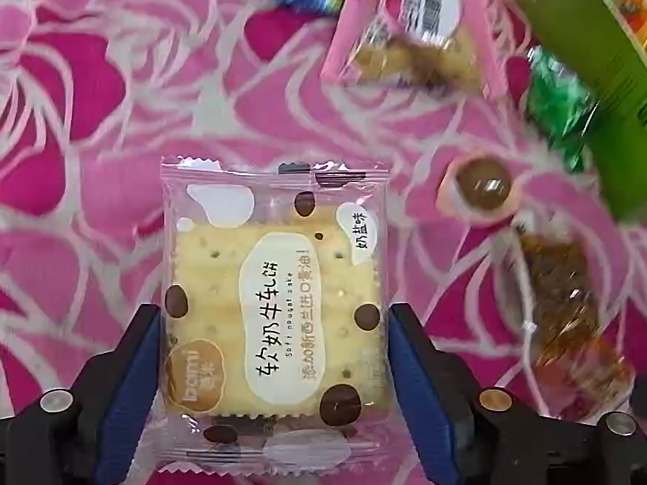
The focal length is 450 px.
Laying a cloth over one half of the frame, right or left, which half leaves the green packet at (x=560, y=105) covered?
right
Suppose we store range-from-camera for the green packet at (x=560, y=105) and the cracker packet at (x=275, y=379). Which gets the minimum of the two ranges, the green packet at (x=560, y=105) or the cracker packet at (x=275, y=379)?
the cracker packet
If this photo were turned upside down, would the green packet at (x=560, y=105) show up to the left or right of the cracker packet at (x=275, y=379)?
left
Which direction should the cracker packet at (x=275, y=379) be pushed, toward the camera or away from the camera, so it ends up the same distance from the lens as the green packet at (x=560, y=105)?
away from the camera
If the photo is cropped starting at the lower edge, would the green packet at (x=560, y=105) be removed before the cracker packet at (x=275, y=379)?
no
